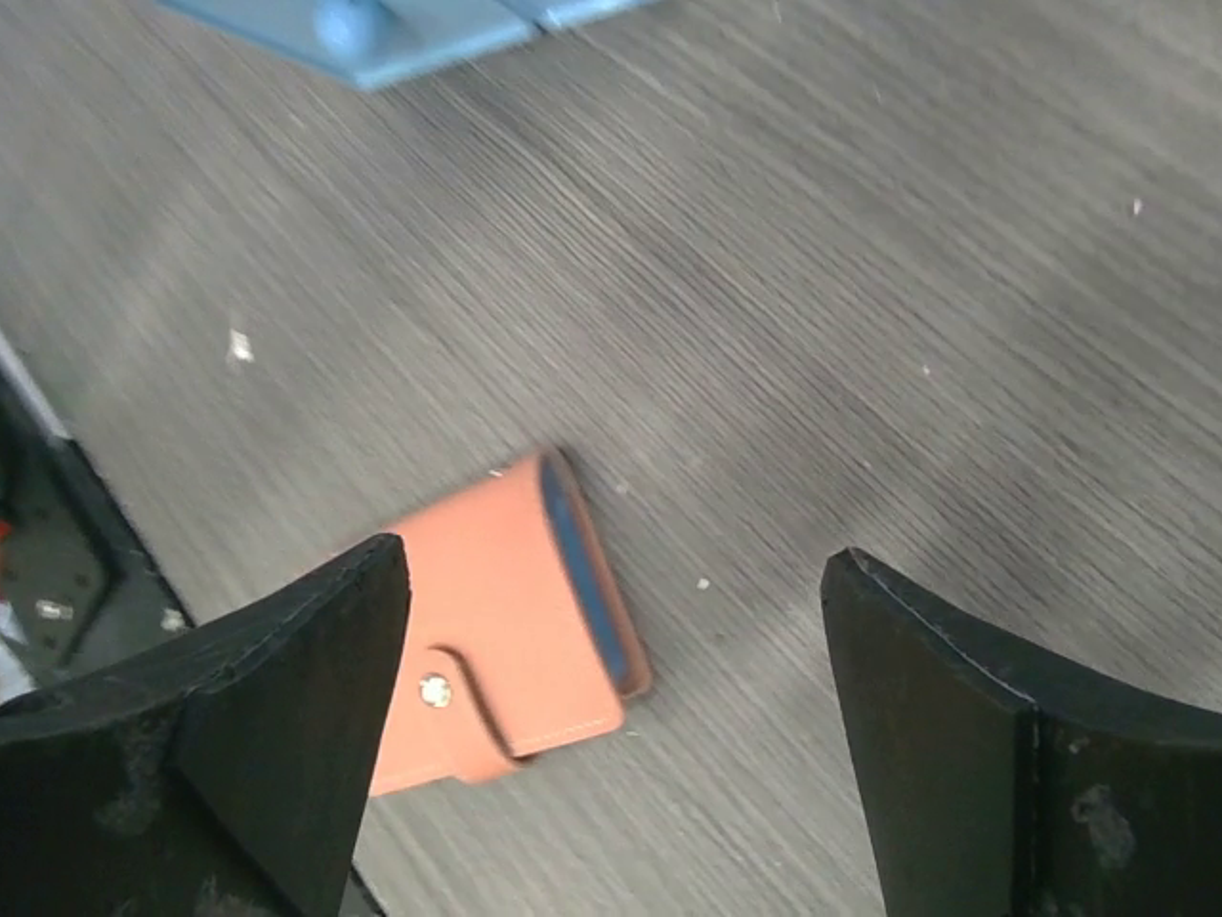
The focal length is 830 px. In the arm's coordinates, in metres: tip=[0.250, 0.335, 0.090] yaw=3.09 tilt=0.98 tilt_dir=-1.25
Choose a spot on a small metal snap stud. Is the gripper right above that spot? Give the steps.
Small metal snap stud: pixel (434, 692)
Spot straight below the gripper: (754, 528)
Offset right in the picture ≈ -0.089 m
Offset up in the picture ≈ -0.049 m
Picture right, in the arm's axes = (cos(yaw), sin(yaw)) = (cos(3.09), sin(3.09)) = (-0.999, 0.052)
Picture up, in the arm's axes = (-sin(yaw), cos(yaw)) = (-0.052, -0.999)
Move = offset right × picture right + offset up × picture up = -0.089 × (-0.999, 0.052) + (-0.049) × (-0.052, -0.999) = (0.091, 0.044) m
New position = tip + move = (0.250, 0.335) + (0.091, 0.044) = (0.341, 0.379) m
Distance to move = √(0.091² + 0.044²) = 0.101 m
Lined up (within 0.02 m)? 0.101 ≥ 0.02, so no
